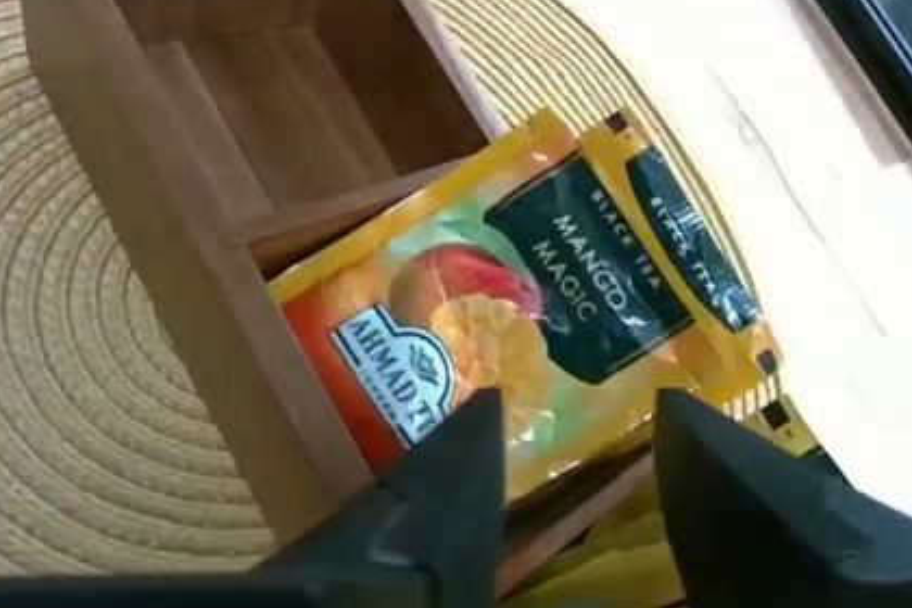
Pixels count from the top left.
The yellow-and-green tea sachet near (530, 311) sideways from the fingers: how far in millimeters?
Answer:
10 to the left
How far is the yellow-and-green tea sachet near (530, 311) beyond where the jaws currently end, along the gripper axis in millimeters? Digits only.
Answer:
35
